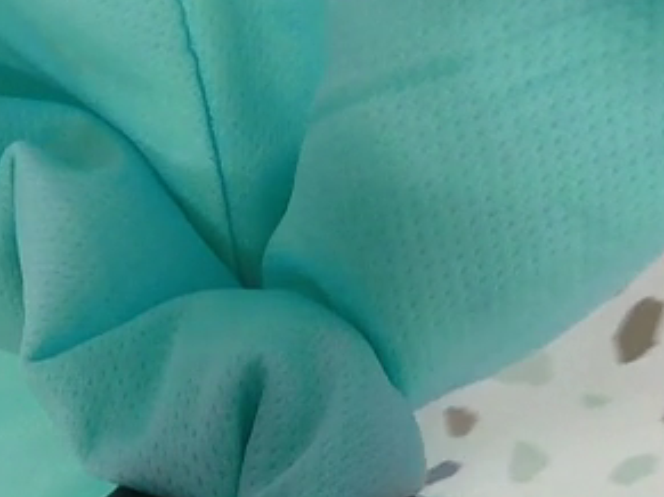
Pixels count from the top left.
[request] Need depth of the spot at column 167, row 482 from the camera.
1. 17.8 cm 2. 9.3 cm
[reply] 2
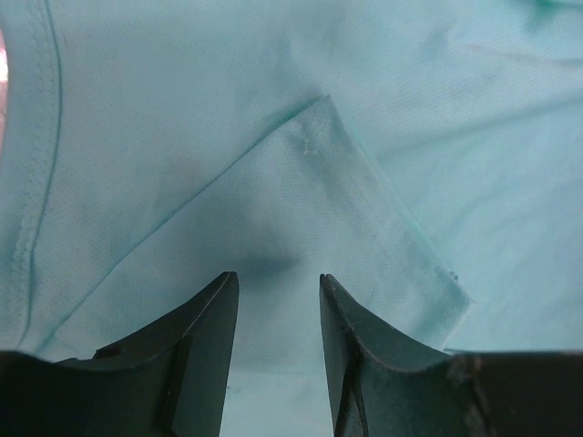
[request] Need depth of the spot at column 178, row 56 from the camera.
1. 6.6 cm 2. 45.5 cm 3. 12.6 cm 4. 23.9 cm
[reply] 3
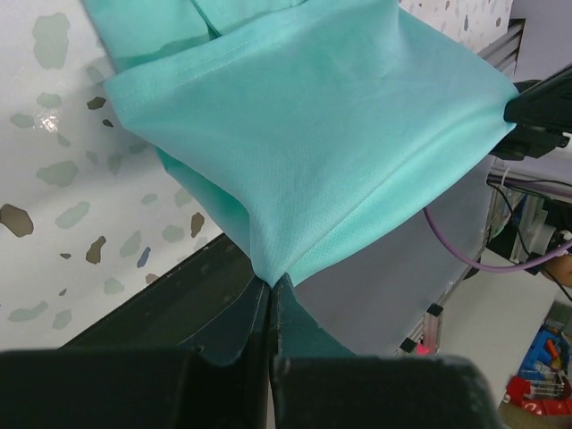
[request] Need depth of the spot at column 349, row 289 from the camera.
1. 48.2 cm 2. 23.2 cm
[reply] 1
